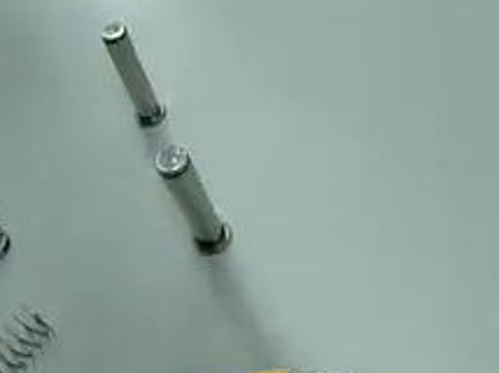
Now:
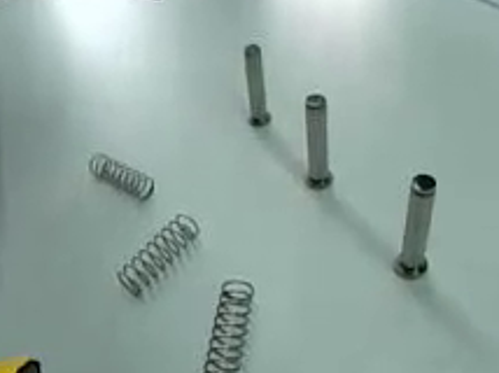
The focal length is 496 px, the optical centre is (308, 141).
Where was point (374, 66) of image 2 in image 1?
[328, 11]
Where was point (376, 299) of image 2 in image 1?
out of view
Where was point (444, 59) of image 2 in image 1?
out of view
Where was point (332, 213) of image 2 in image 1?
[221, 302]
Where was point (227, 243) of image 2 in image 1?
[83, 342]
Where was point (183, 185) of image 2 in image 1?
[42, 234]
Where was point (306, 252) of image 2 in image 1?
[179, 370]
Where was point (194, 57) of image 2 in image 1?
[97, 1]
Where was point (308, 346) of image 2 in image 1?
out of view
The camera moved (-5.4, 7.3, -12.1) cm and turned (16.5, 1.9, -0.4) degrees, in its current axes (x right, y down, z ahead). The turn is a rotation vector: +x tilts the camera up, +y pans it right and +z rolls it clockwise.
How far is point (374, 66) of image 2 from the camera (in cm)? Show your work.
Same point in image 1: (328, 11)
Lens distortion: small
Corrected for the turn = (328, 11) rotated by (-16.5, -1.9, 0.4) degrees = (311, 157)
Shift in y = 157 - 66 = 91 px
Pixels from centre = 157 - 141 = 16 px
Depth = (focal length · move down - pixels from centre · move ahead) / shift = (496 · 7.3 - 16 · (-12.1)) / 91 = (3620.8 - (-193.6)) / 91 = 3814.4 / 91 = 41.9 cm
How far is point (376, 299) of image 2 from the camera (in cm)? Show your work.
Same point in image 1: out of view, so can't triangulate
Estimated depth ≈ 23.1 cm
